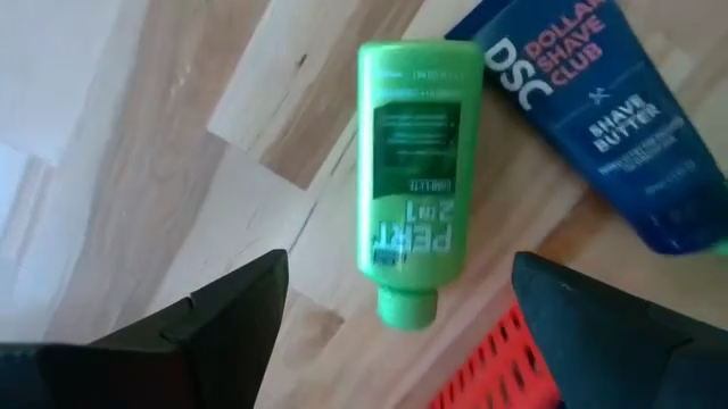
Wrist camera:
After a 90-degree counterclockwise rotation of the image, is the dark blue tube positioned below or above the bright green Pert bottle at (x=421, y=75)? above
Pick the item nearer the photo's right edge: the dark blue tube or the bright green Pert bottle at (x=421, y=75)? the dark blue tube
